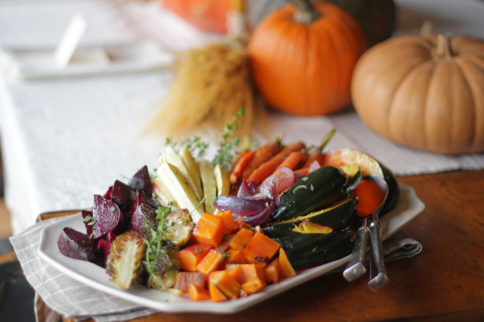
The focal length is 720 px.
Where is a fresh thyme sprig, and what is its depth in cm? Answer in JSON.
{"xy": [223, 142], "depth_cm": 100.2}
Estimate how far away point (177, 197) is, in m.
0.810
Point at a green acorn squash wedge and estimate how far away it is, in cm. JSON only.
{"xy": [322, 217], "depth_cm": 76.6}
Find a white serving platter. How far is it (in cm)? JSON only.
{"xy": [183, 302], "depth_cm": 68.2}
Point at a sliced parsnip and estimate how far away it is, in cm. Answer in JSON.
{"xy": [180, 190], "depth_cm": 80.7}
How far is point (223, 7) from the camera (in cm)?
160.5
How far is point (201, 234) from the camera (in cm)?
73.1
